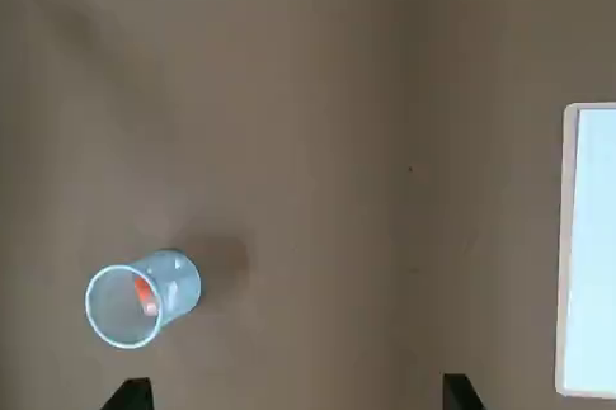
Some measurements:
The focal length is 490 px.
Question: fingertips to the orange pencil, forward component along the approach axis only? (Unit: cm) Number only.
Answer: 38.8

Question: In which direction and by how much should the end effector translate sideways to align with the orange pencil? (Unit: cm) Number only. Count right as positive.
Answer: -20.0

